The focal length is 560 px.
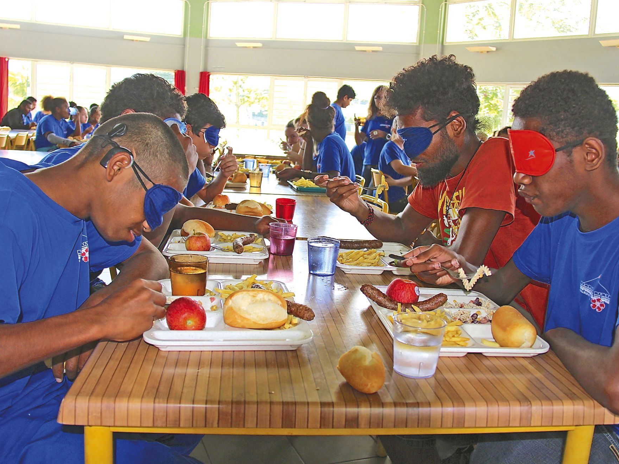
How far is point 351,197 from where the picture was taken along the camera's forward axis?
2.71 metres

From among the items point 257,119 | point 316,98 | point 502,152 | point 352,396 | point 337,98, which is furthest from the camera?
point 257,119

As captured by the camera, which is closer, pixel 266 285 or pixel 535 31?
pixel 266 285

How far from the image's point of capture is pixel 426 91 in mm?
2445

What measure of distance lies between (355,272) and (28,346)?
1296 millimetres

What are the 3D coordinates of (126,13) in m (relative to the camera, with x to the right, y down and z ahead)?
(-4.73, -5.65, 14.58)

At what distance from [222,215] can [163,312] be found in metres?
1.56

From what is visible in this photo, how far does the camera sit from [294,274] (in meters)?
2.14

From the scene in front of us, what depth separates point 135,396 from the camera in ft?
3.61

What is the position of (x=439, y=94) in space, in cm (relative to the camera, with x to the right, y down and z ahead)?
(57, -60, 244)

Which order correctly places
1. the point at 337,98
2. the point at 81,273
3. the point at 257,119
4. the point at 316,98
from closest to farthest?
1. the point at 81,273
2. the point at 316,98
3. the point at 337,98
4. the point at 257,119

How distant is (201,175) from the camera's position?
424cm

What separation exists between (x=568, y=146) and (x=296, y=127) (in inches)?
254

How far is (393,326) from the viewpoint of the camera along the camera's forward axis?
1.31 m

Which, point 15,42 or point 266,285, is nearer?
point 266,285

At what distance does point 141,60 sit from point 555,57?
33.1 feet

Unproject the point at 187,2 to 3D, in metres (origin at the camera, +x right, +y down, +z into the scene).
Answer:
(-3.17, -5.95, 14.60)

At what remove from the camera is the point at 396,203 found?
641cm

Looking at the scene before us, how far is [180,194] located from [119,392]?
61cm

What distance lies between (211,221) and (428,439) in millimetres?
1517

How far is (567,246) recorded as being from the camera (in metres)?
1.74

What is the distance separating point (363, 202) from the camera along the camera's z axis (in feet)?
9.25

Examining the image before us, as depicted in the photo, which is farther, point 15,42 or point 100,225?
point 15,42
